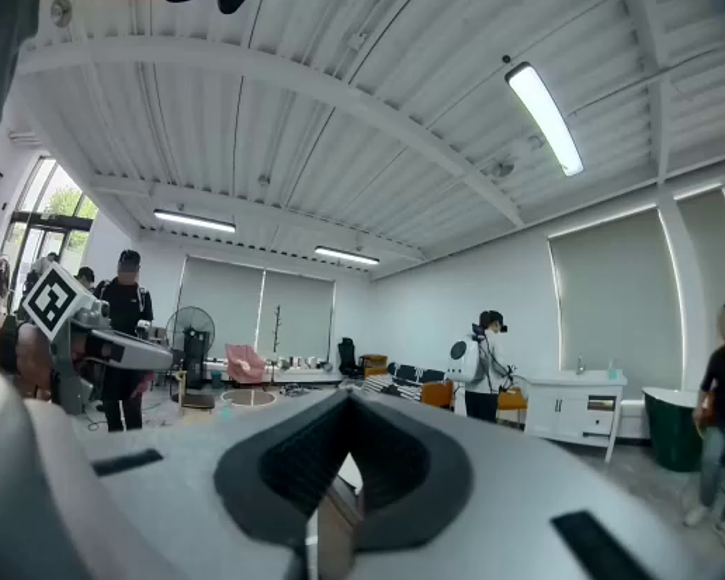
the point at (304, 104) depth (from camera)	4.2 feet.
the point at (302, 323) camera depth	15.6 feet.
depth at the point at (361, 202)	8.6 feet.
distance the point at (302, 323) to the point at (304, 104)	13.9 feet.
